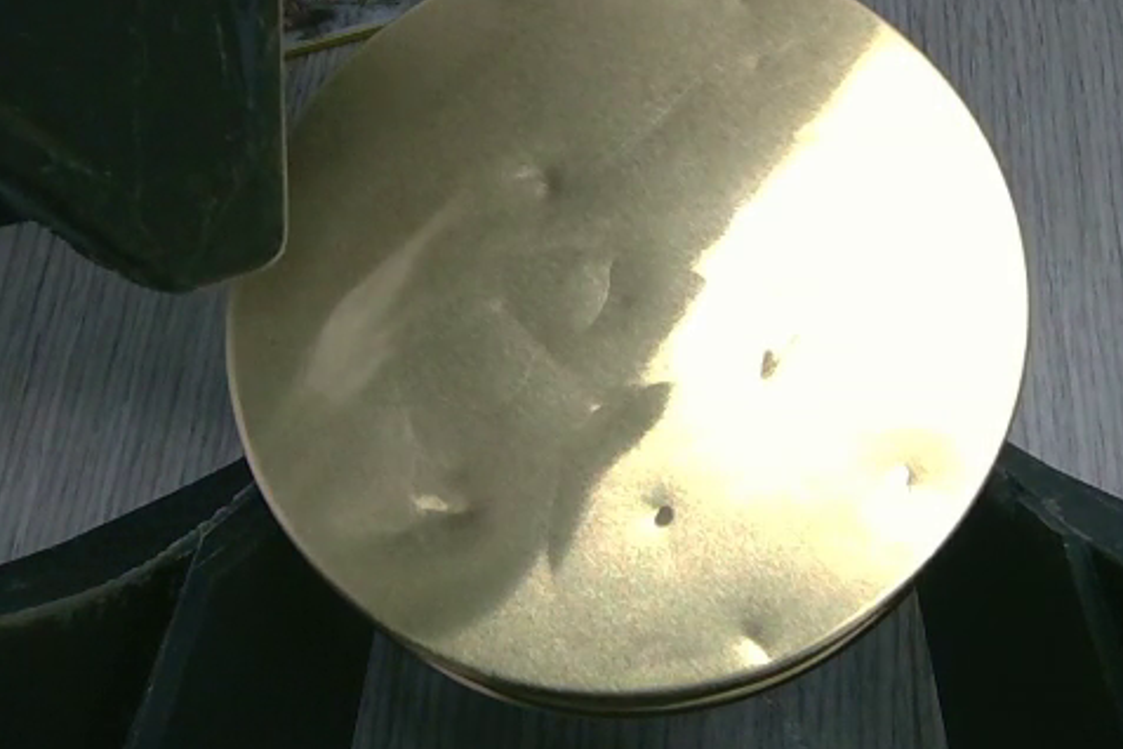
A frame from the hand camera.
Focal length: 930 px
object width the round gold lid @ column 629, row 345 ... 8.0 centimeters
